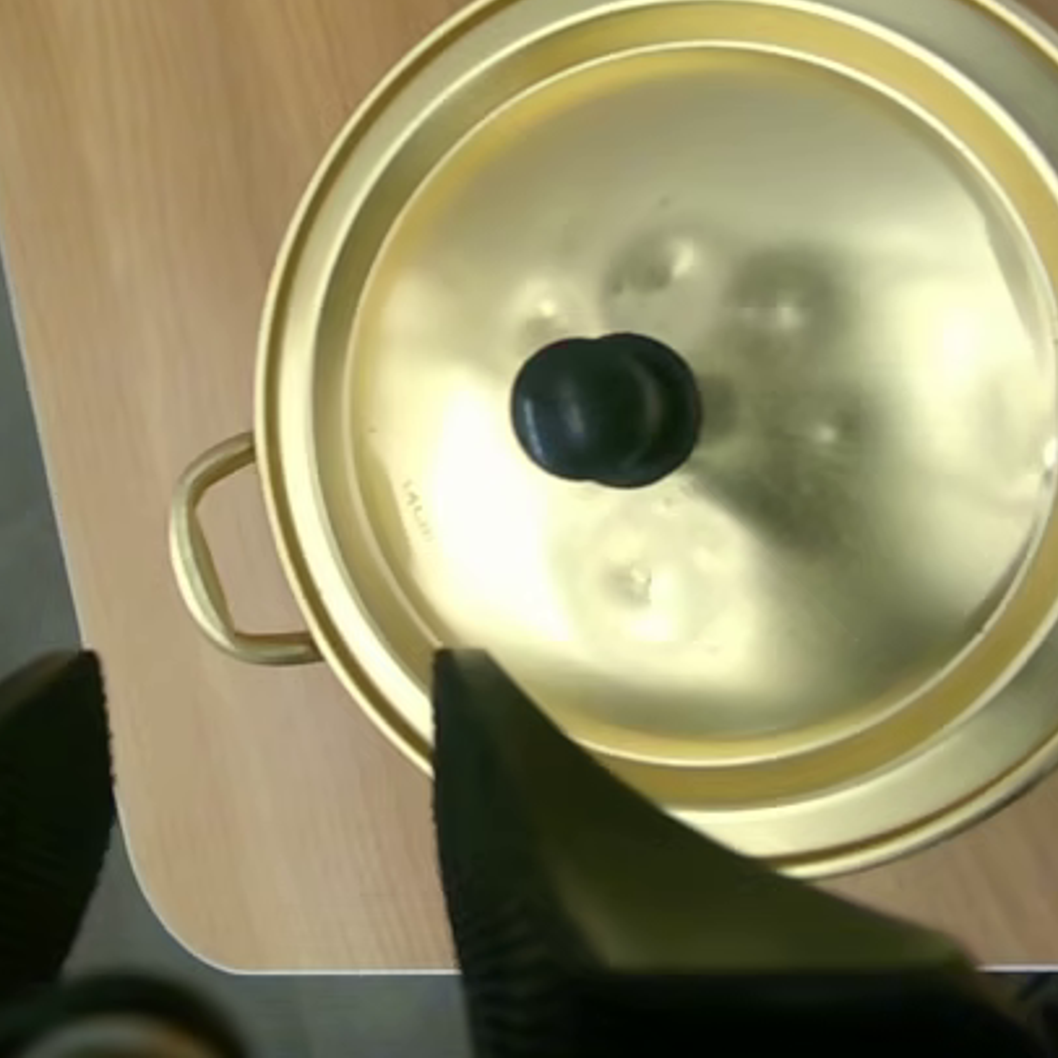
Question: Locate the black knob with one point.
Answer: x=605, y=410

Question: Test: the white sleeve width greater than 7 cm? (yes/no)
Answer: not in the image

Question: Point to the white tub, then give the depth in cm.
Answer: white tub not visible

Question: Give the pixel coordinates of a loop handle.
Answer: x=199, y=556

